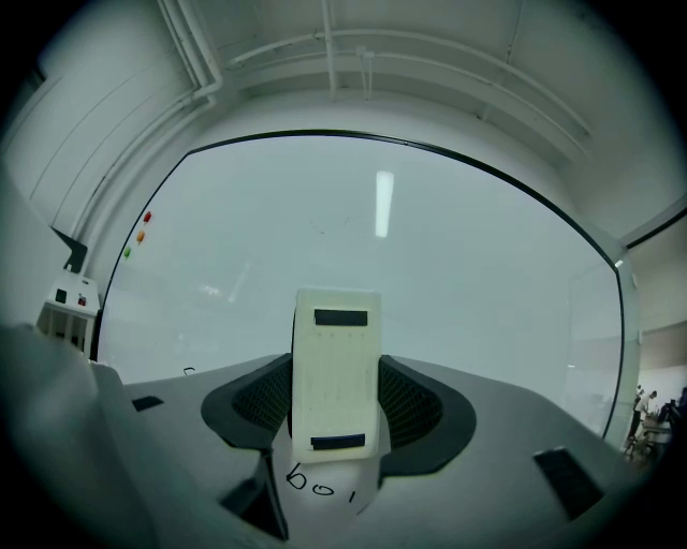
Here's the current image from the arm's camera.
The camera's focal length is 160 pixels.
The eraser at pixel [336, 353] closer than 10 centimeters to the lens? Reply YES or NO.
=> YES
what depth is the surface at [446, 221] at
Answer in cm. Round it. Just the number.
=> 14
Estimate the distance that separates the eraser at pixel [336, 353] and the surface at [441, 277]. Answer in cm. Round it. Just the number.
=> 10
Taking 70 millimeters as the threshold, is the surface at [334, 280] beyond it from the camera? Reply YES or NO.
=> YES
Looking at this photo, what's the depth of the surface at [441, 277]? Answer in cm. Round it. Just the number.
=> 13
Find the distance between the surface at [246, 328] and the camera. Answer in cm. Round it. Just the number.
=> 13
